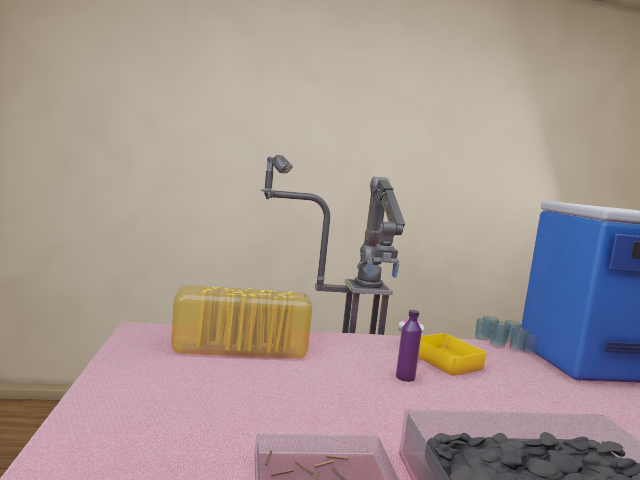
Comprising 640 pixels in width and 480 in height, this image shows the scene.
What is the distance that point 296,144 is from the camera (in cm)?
279.8

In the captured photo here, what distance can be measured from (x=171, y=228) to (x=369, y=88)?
4.476 ft

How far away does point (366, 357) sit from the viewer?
1861 millimetres

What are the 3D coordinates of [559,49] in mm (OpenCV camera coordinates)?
(1415, -1125, 2931)

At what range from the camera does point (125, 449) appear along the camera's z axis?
1.144 metres

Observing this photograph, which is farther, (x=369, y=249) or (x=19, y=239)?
(x=19, y=239)

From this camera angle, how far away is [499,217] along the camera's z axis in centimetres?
304.6

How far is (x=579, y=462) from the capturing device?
109.1 centimetres

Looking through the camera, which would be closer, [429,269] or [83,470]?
[83,470]

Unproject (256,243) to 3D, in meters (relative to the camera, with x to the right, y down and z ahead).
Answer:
(-0.365, 0.020, 2.855)

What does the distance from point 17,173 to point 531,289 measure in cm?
261.0

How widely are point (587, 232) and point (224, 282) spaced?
1.874 m

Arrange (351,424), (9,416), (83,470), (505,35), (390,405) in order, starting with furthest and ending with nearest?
(505,35)
(9,416)
(390,405)
(351,424)
(83,470)

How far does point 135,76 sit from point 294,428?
6.874 feet

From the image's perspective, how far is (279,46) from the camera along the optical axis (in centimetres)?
270.0

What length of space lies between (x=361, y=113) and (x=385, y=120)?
0.480 ft

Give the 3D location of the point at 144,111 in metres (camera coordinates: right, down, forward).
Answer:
(-0.939, -0.687, 2.654)

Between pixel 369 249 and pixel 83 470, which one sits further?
pixel 369 249

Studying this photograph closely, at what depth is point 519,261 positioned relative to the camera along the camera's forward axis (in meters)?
3.113

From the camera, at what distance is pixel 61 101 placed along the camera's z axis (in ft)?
8.488

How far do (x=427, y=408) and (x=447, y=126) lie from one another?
1.880m

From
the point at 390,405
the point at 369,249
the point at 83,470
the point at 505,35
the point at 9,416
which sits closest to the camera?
the point at 83,470

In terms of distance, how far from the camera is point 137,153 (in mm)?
2683
